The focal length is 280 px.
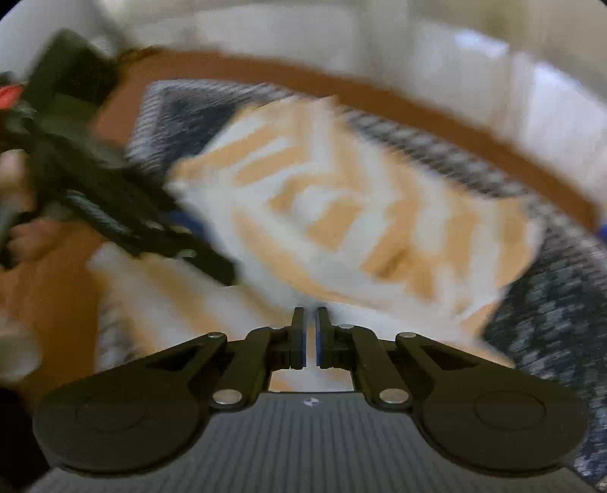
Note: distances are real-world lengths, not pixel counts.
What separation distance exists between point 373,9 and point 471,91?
16.5 cm

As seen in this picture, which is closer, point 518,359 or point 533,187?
point 518,359

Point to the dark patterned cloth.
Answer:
(562, 303)

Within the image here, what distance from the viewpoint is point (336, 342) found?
0.311 feet

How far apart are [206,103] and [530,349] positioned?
480 millimetres

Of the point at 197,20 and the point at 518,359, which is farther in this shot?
the point at 197,20

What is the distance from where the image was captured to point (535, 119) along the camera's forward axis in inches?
9.44

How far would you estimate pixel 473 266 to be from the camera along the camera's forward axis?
0.621ft

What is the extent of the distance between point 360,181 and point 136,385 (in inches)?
8.97

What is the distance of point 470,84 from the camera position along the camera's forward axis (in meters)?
0.272

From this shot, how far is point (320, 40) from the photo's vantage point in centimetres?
35.6

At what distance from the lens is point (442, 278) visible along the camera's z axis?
17.9cm

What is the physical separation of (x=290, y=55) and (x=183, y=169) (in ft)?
1.027

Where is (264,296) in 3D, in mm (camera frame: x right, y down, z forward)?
(-33, 36, 202)

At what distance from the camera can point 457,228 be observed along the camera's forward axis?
0.211 meters

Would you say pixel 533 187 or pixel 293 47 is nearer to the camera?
pixel 533 187

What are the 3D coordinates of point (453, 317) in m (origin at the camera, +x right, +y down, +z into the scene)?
(0.096, 0.048, 0.168)

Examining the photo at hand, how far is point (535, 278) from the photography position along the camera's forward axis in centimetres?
18.7
